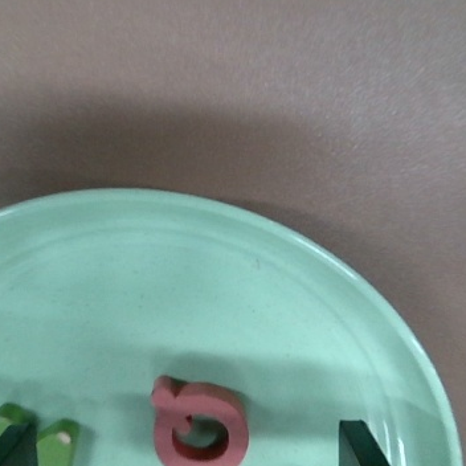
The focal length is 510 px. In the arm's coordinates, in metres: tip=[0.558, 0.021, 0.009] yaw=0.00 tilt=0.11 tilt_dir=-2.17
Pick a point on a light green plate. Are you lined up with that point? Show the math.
Light green plate: pixel (57, 302)
Spot straight below the gripper: (189, 424)
Gap right in the picture ≈ -0.043 m
Gap up in the picture ≈ 0.040 m
Picture right, in the arm's axes = (cos(yaw), sin(yaw)) = (cos(0.00), sin(0.00)) = (1.000, 0.000)
Picture up, in the arm's axes = (-sin(yaw), cos(yaw)) = (0.000, 1.000)
Move = gap right * picture right + gap up * picture up = -0.043 * (1.000, 0.000) + 0.040 * (0.000, 1.000) = (-0.043, 0.040) m
Goal = tip + move = (0.558, 0.021) + (-0.043, 0.040) = (0.515, 0.061) m
Length of the move = sqrt((-0.043)^2 + 0.040^2) = 0.059 m
Lined up (within 0.02 m)? 0.059 >= 0.02, so no
